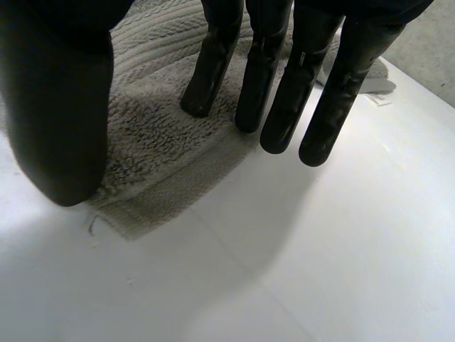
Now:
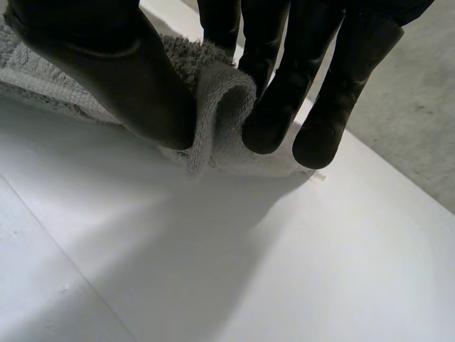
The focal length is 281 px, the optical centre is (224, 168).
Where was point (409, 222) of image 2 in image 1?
out of view
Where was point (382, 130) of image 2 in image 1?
[453, 72]
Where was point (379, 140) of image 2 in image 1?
[448, 85]
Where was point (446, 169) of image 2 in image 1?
out of view
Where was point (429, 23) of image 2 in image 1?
out of view
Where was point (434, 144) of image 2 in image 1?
out of view
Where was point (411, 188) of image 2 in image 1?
out of view
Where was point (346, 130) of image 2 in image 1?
[407, 75]
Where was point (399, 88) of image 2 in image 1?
out of view
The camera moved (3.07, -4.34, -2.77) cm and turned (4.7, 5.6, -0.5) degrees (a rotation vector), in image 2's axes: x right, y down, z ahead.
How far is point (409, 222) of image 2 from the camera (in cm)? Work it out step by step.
In image 1: out of view, so can't triangulate
Depth ≈ 38.7 cm
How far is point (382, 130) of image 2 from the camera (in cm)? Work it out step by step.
In image 1: (453, 72)
Lens distortion: small
Without the rotation = (453, 72) rotated by (-4.7, -5.6, 0.5) degrees = (407, 104)
Disparity in y = 104 − 130 = -26 px
Pixels from centre = 104 − 168 = -64 px
Depth = (focal length × move down − pixels from centre × move ahead) ÷ disparity = (281 × (-4.34) − (-64) × (-2.77)) ÷ (-26) = (-1219.54 − 177.28) ÷ (-26) = -1396.82 ÷ (-26) = 53.7 cm
